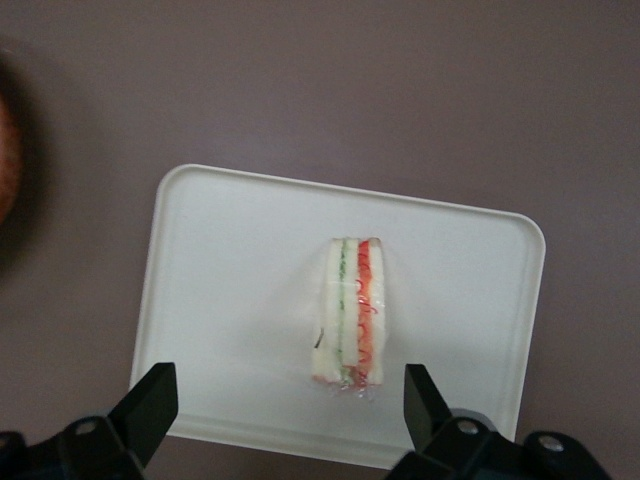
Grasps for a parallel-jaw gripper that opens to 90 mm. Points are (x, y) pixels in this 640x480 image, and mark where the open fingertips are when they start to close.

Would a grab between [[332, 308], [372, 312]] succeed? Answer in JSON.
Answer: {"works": false, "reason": "too_narrow"}

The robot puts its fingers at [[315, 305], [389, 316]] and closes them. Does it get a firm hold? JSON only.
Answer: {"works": true}

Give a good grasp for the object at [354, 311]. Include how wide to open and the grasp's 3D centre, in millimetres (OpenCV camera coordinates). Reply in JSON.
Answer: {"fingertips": [[311, 304], [394, 314]], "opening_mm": 74, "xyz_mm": [26, 57, 341]}

